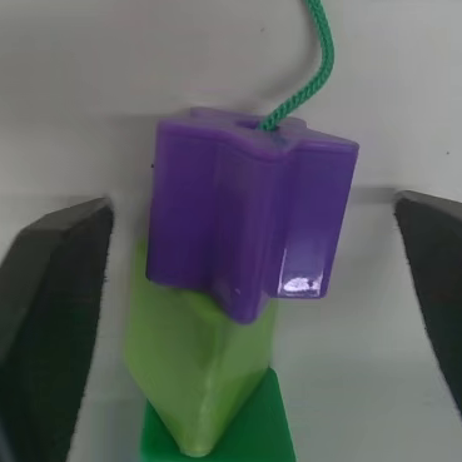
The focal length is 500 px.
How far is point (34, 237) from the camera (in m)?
0.076
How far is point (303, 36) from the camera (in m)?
0.103
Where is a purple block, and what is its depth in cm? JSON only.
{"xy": [251, 199], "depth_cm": 7.7}
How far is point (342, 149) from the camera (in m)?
0.084
